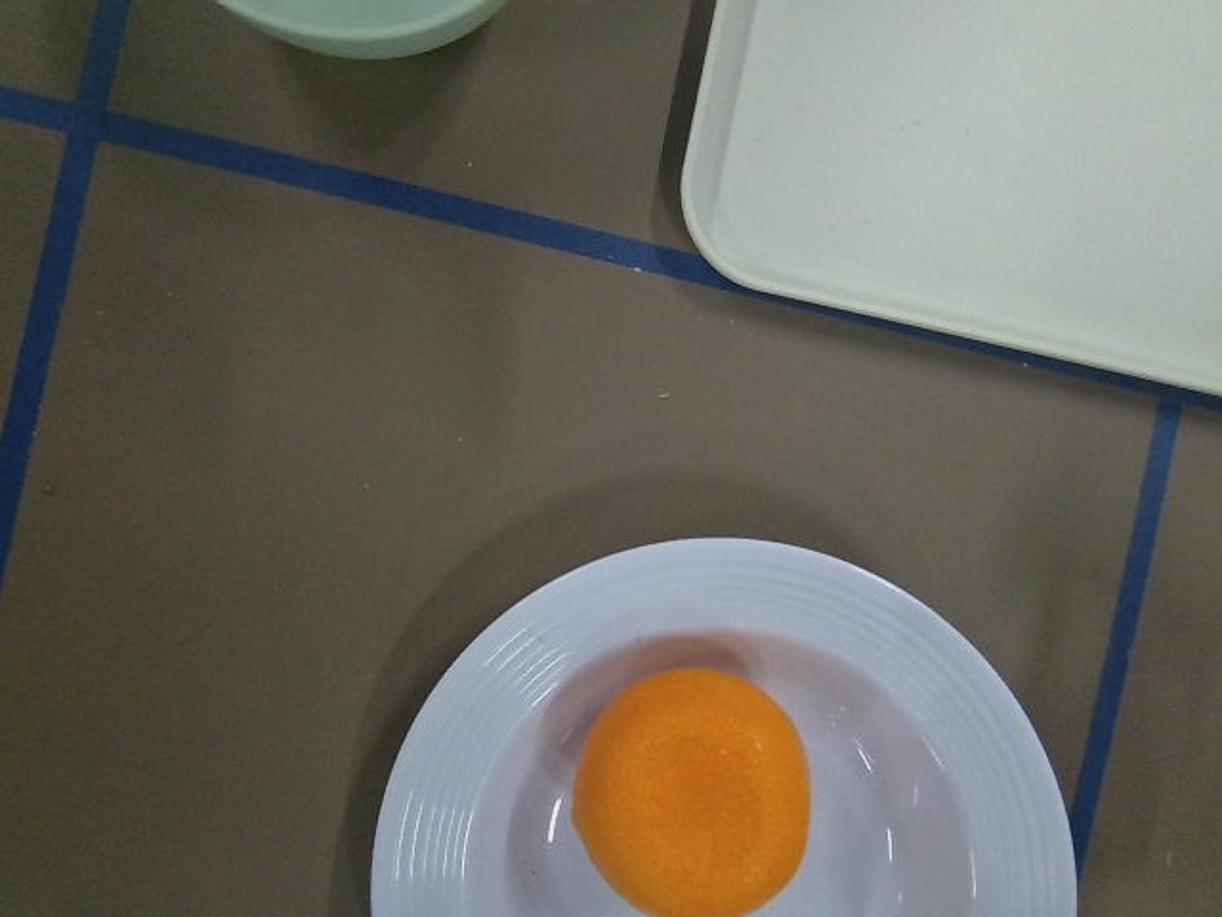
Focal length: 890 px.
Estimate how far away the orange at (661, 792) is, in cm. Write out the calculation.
Real size: about 7.6 cm
Edges: (573, 792), (810, 792)
Size in pixels = 810 - 573 = 237 px
Depth = focal length * real size / size in pixels = 890 * 7.6 / 237 = 28.5 cm
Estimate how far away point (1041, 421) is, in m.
0.33
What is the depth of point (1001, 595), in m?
0.33
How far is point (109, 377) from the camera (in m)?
0.30
